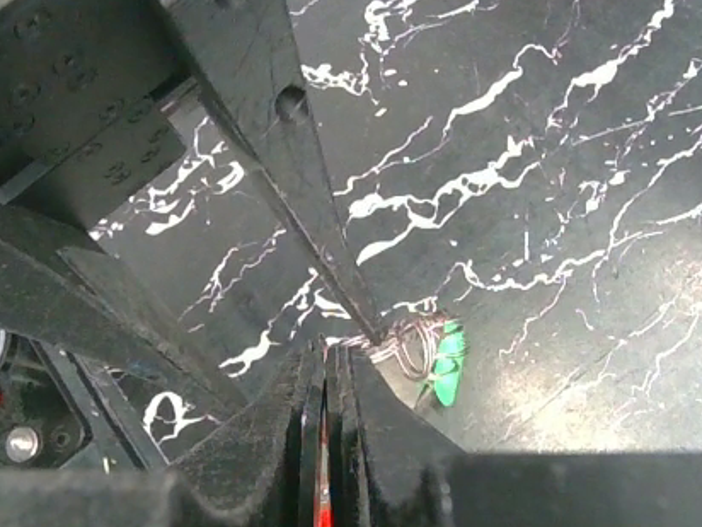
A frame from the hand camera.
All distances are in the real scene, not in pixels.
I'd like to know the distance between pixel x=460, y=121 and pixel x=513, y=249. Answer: It comes to 9 centimetres.
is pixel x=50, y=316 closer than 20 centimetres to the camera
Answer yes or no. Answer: Yes.
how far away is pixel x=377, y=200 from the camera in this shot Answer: It's roughly 41 centimetres from the lens.
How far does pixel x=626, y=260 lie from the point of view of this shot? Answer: The depth is 37 centimetres.
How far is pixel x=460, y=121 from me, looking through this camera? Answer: Roughly 41 centimetres.
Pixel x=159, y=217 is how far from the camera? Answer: Estimated at 43 centimetres.
